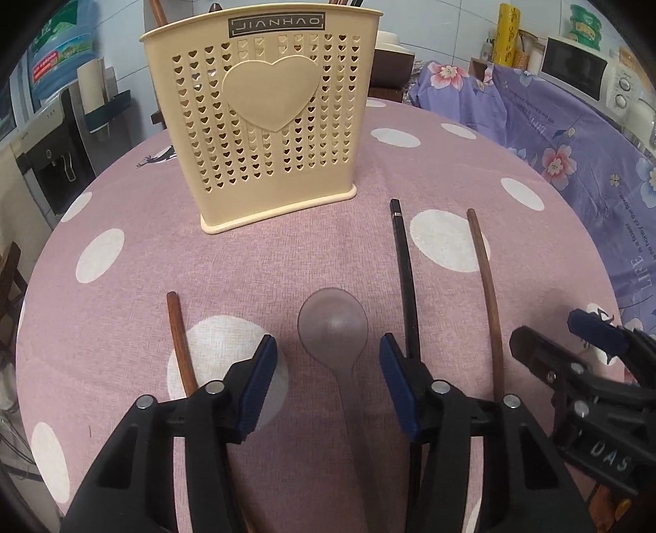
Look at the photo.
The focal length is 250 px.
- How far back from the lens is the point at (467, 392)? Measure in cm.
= 11.0
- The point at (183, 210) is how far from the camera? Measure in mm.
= 197
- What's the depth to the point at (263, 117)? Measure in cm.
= 12.5
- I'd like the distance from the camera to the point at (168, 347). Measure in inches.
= 4.8
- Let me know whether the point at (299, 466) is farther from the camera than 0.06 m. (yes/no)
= Yes.
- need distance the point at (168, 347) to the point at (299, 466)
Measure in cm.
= 9.8
